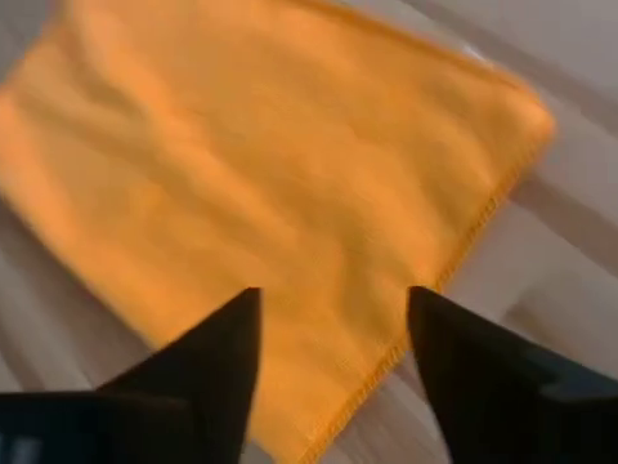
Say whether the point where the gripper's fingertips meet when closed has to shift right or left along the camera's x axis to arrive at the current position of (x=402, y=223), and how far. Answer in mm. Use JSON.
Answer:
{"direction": "right", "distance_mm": 34}

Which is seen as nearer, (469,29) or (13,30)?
(469,29)

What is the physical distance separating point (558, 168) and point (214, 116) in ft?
0.550

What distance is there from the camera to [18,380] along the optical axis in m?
0.251

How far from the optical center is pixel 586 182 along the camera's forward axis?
0.171 meters

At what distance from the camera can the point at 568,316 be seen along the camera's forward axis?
0.551 feet

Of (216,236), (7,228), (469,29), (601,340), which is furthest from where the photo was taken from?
(7,228)

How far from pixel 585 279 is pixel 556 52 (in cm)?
9.6

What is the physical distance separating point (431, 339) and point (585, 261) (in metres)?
0.115

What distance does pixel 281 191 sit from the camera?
0.210m

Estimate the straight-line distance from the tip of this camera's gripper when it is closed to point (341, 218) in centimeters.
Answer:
9.3

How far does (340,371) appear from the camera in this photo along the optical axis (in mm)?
192

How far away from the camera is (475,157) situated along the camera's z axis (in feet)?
0.602

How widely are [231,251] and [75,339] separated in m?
0.114

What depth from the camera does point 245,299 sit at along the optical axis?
95 mm

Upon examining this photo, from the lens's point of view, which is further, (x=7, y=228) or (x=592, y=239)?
(x=7, y=228)

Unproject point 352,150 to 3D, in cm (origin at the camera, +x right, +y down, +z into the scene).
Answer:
(2.1, -3.9, 20.1)

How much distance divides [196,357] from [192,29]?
224mm

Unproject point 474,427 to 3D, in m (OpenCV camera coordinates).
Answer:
(0.029, 0.035, 0.074)

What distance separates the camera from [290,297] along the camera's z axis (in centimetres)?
20.3

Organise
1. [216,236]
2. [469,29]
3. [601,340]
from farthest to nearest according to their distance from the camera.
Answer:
[216,236], [469,29], [601,340]

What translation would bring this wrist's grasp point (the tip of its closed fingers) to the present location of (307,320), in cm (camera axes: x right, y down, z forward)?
(-0.9, 2.4, 9.0)

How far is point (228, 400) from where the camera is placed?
7.3cm

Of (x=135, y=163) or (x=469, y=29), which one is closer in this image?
(x=469, y=29)

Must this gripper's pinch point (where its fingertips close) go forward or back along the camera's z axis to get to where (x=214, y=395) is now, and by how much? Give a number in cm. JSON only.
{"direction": "back", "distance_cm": 4.4}

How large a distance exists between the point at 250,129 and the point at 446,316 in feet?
0.531

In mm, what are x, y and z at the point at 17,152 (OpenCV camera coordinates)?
(-194, -53, 270)
